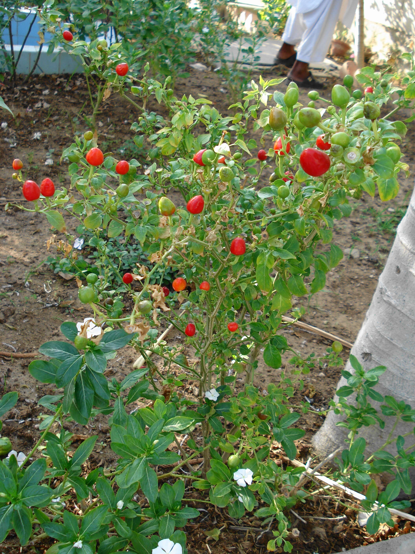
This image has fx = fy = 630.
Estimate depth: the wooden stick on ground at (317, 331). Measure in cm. approx. 189.6 cm
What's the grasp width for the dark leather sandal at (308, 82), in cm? approx. 10.0 cm
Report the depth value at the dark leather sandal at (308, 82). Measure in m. approx. 3.736 m
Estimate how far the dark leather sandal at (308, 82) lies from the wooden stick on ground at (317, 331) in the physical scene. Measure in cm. approx. 227.8 cm
